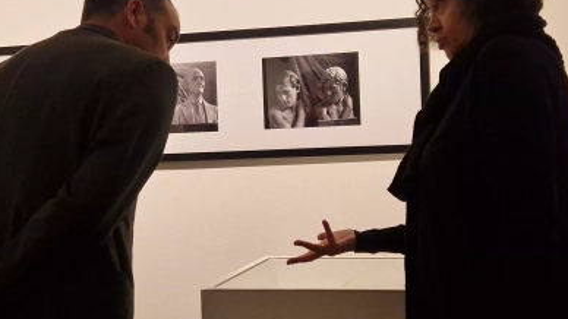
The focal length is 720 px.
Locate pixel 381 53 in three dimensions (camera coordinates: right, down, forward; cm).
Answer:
(30, -33, 222)

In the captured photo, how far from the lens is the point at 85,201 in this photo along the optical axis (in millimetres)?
1209

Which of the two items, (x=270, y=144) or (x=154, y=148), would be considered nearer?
(x=154, y=148)

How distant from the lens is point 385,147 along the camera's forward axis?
2.24 meters

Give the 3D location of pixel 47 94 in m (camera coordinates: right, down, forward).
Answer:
(-0.43, -0.12, 1.32)

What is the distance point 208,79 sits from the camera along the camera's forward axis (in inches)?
92.4

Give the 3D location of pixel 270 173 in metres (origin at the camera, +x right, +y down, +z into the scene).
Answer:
(-0.05, 0.05, 2.33)

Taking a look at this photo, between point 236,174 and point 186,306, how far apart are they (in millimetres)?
478

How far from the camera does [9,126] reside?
132 cm

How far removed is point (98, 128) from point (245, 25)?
1155mm

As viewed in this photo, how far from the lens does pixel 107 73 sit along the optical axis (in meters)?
1.28

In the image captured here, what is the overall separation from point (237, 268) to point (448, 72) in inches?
52.4

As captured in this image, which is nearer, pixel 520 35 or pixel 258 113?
pixel 520 35

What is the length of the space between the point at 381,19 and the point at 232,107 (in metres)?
0.55

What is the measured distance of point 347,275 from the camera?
6.08ft

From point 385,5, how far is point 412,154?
43.5 inches

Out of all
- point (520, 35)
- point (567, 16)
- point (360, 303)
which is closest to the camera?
point (520, 35)

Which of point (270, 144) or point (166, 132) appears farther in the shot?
point (270, 144)

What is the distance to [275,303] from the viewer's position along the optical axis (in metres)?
1.63

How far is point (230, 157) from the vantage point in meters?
2.35

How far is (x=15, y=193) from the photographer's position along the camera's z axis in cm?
130

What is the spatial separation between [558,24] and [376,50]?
55 cm

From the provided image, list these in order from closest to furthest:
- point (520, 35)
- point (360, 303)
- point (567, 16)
1. point (520, 35)
2. point (360, 303)
3. point (567, 16)
